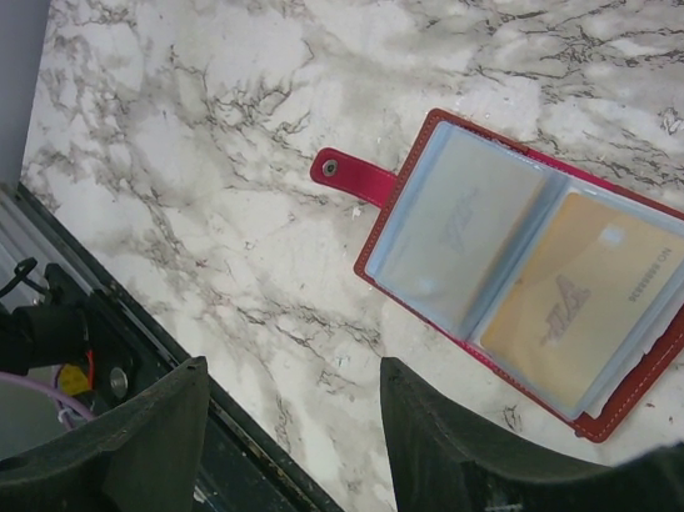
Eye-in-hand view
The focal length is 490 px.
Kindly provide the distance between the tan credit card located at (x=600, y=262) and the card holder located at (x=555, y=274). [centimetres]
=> The distance is about 1.9 cm.
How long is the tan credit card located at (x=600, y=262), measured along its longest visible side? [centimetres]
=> Estimated 8.5 cm.
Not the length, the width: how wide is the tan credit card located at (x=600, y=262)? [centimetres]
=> Around 5.3 cm, I'd say.
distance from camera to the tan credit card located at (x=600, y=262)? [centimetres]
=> 21.3 cm.
